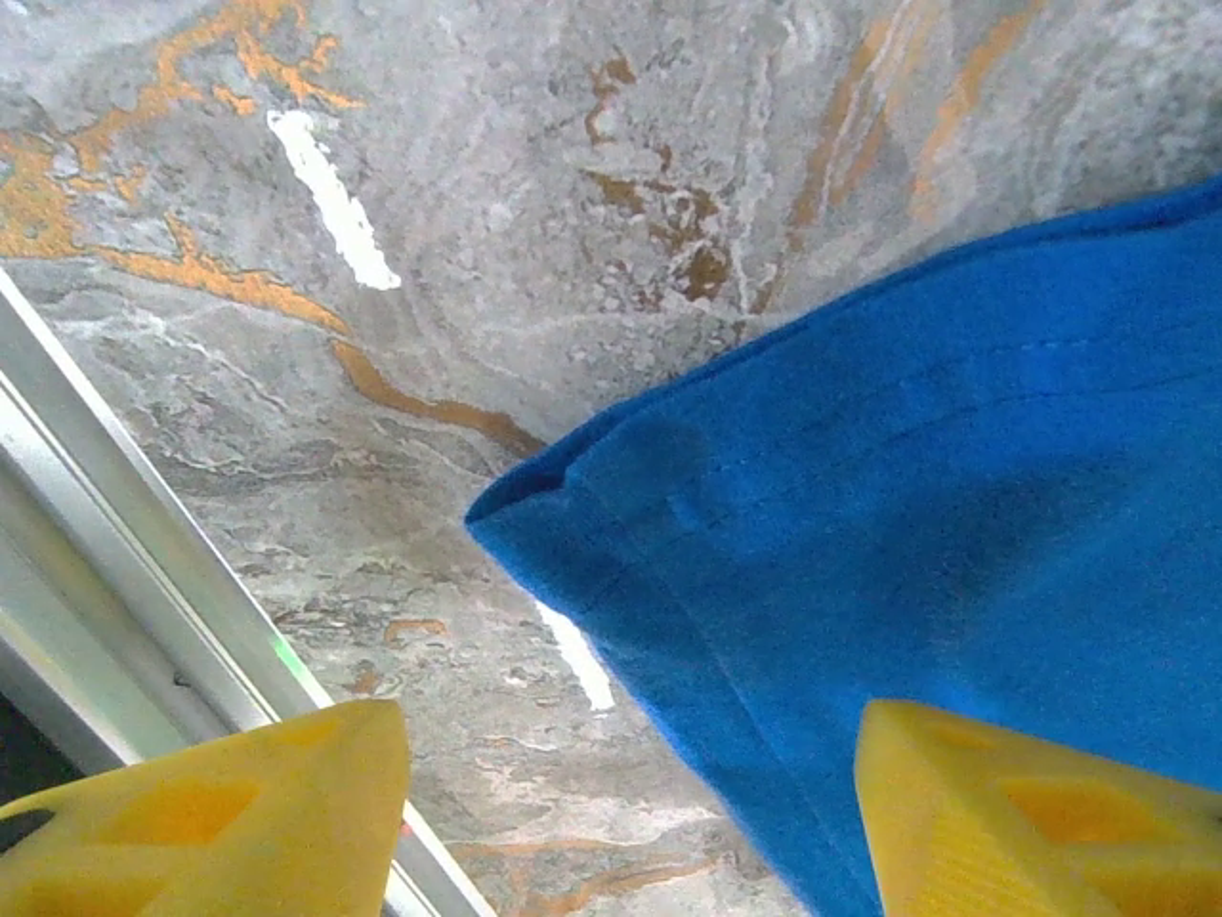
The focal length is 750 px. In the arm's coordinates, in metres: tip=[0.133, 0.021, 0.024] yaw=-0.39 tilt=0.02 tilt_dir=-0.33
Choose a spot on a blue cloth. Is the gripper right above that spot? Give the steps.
Blue cloth: at (940, 495)
Spot straight below the gripper: (628, 672)
Gap right in the picture: about 0.040 m
Gap up in the picture: about 0.027 m
Picture right, in the arm's axes = (cos(yaw), sin(yaw)) = (cos(-0.39), sin(-0.39)) = (0.925, -0.380)
Picture up, in the arm's axes = (-sin(yaw), cos(yaw)) = (0.380, 0.925)
Move = gap right * picture right + gap up * picture up = 0.040 * (0.925, -0.380) + 0.027 * (0.380, 0.925) = (0.047, 0.010) m
New position = tip + move = (0.133, 0.021) + (0.047, 0.010) = (0.180, 0.031) m
Distance to move = sqrt(0.047^2 + 0.010^2) = 0.048 m
Lined up (within 0.02 m)? 0.048 >= 0.02, so no
